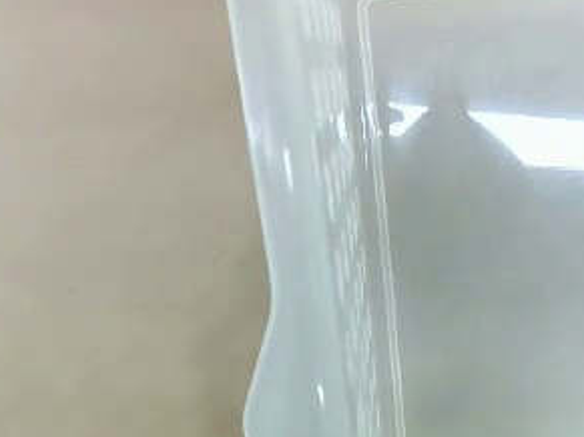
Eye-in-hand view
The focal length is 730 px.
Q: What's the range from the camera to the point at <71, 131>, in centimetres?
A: 16.8 centimetres
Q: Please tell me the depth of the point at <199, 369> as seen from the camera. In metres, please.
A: 0.176 metres
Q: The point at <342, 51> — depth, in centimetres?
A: 15.2 centimetres
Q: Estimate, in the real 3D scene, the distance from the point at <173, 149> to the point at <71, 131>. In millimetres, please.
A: 26 millimetres
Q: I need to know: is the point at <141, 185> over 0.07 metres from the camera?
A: Yes
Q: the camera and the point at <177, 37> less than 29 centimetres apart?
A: Yes
